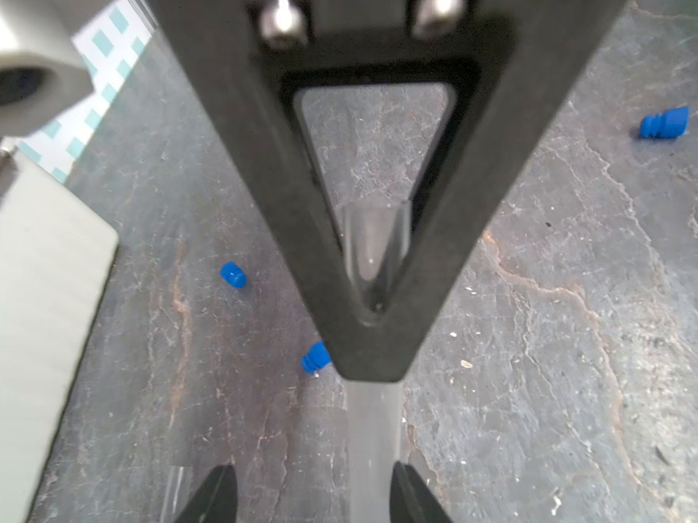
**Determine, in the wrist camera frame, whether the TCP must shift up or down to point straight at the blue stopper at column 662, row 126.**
up

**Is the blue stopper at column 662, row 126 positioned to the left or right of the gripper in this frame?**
right

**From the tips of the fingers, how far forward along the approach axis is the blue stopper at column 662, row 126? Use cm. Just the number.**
18.8

